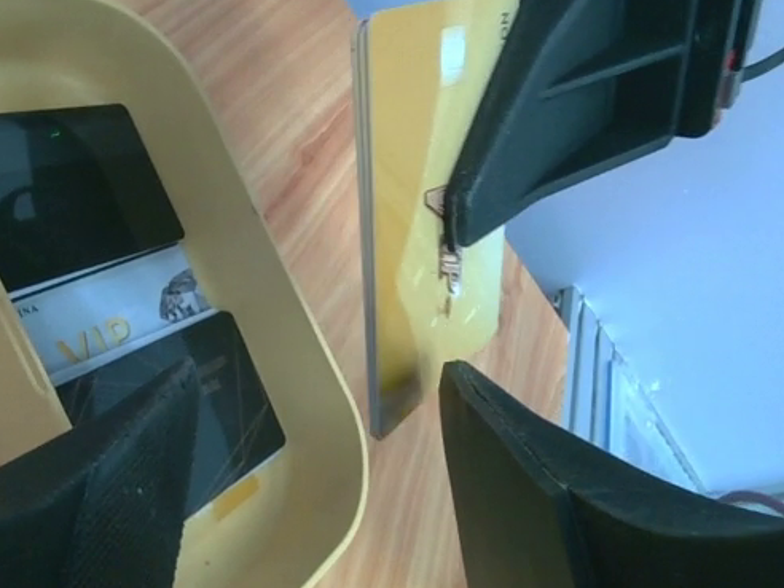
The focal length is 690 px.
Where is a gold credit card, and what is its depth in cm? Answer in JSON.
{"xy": [427, 45], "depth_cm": 12.2}
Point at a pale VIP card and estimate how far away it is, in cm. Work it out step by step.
Location: (94, 316)
Edges: (96, 272), (131, 347)
Span in pixels = sqrt((131 - 96)^2 + (347 - 272)^2) = 83 px
True span: about 2.6 cm
Depth = focal length * true span / span in pixels = 690 * 2.6 / 83 = 21.6 cm
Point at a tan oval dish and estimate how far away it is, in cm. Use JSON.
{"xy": [5, 48], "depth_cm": 21.3}
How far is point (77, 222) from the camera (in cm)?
21.7
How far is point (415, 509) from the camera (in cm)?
31.6
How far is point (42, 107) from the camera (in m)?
0.229
